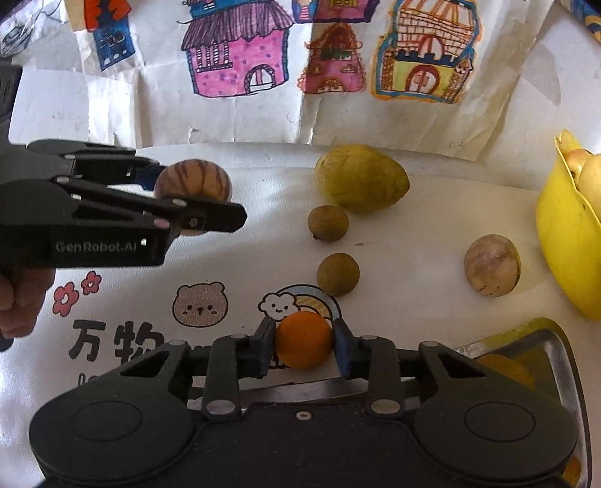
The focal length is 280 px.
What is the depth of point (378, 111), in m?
0.20
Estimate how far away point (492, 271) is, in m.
0.17
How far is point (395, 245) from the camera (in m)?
0.21
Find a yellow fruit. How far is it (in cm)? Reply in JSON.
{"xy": [355, 176], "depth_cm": 18.8}
